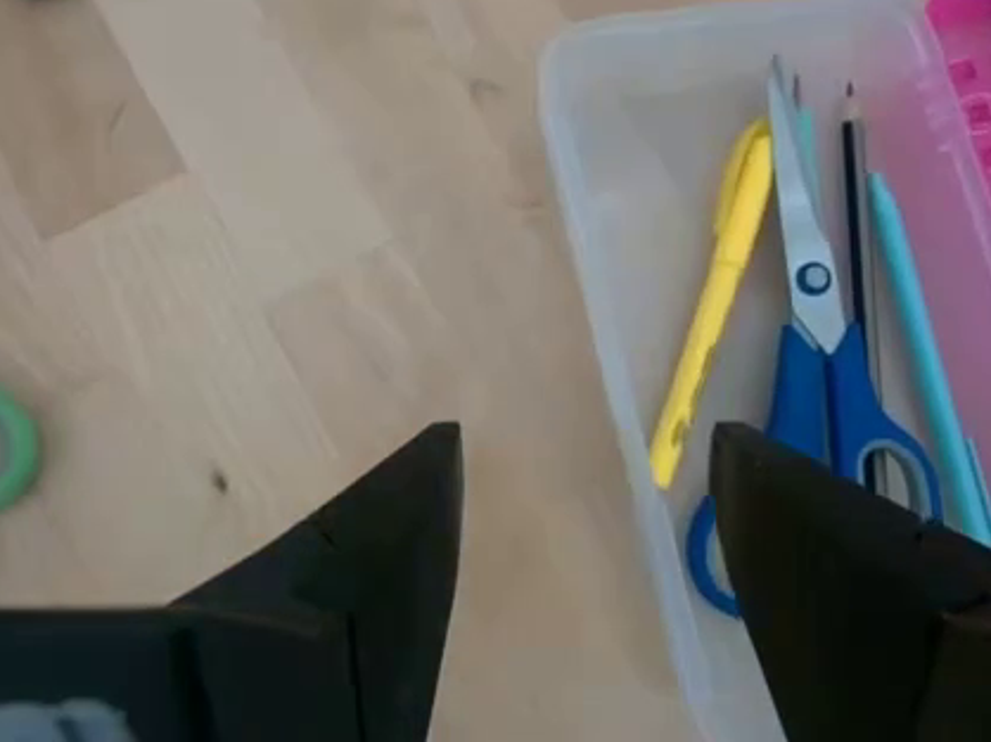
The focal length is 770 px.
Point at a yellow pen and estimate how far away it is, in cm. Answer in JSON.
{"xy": [712, 328], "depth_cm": 24.1}
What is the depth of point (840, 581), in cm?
7.2
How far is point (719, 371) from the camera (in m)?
0.248
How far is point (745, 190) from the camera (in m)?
0.254
